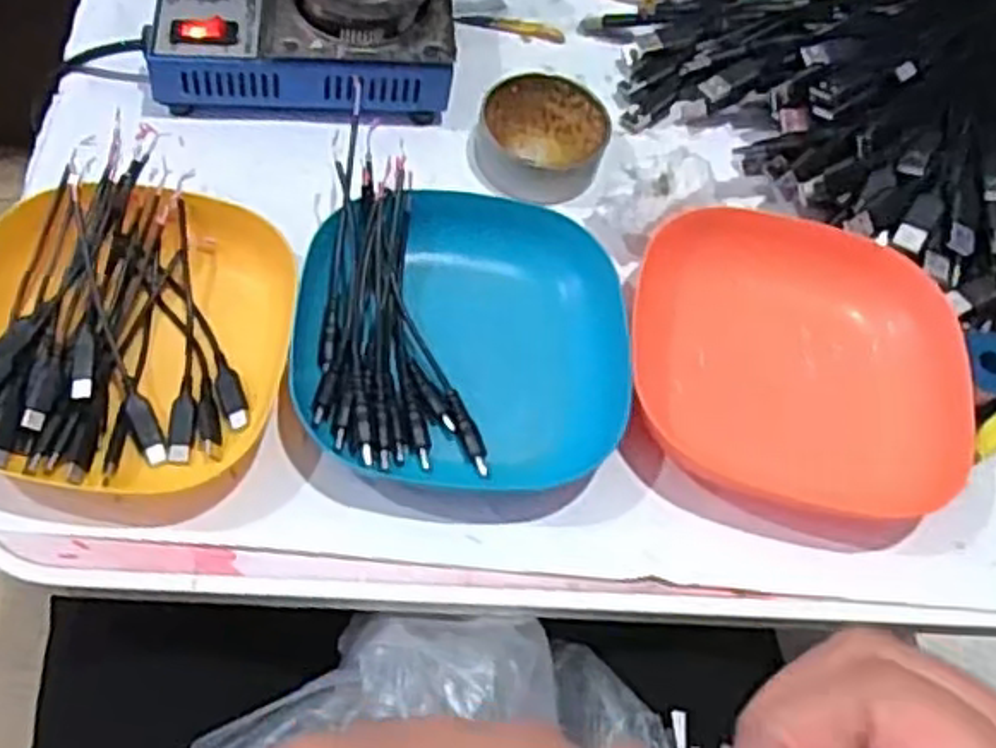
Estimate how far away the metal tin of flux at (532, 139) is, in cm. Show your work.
Edges: (471, 137), (610, 137)
Physical span ≈ 7.1 cm
Apparent span = 610 - 471 = 139 px
Focal length ≈ 990 px
Depth = focal length · physical span / apparent span = 990 · 7.1 / 139 = 50.6 cm
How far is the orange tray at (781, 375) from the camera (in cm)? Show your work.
Edges: (632, 375), (972, 375)
Physical span ≈ 14.6 cm
Apparent span = 972 - 632 = 340 px
Depth = focal length · physical span / apparent span = 990 · 14.6 / 340 = 42.5 cm
